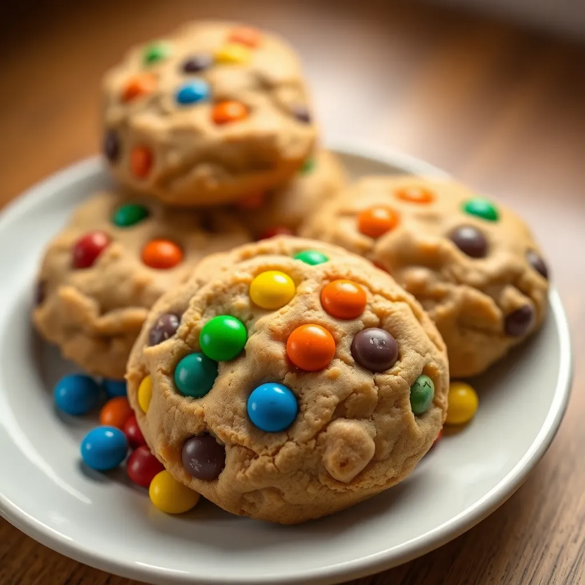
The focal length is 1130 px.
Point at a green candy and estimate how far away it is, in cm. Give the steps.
Pixel: (195, 375)
Endpoints: (183, 394), (207, 357)
Size in pixels = √((207 - 183)² + (394 - 357)²) = 44 px
Real size ≈ 1.1 cm
Distance from the camera = focal length · real size / size in pixels = 1130 · 1.1 / 44 = 28.2 cm
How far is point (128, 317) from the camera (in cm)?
33.3
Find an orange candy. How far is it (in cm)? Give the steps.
Pixel: (311, 347)
Endpoints: (287, 341), (335, 354)
Size in pixels = √((335 - 287)² + (354 - 341)²) = 50 px
Real size ≈ 1.2 cm
Distance from the camera = focal length · real size / size in pixels = 1130 · 1.2 / 50 = 27.1 cm
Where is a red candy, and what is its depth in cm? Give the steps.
Pixel: (143, 466)
Endpoints: (143, 487), (144, 444)
Size in pixels = √((144 - 143)² + (487 - 444)²) = 43 px
Real size ≈ 1.2 cm
Distance from the camera = focal length · real size / size in pixels = 1130 · 1.2 / 43 = 31.5 cm
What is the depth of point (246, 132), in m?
0.34
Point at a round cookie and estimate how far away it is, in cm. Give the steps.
Pixel: (290, 381)
Endpoints: (128, 386), (447, 376)
Size in pixels = √((447 - 128)² + (386 - 376)²) = 319 px
Real size ≈ 8.1 cm
Distance from the camera = focal length · real size / size in pixels = 1130 · 8.1 / 319 = 28.7 cm
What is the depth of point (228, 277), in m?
0.30
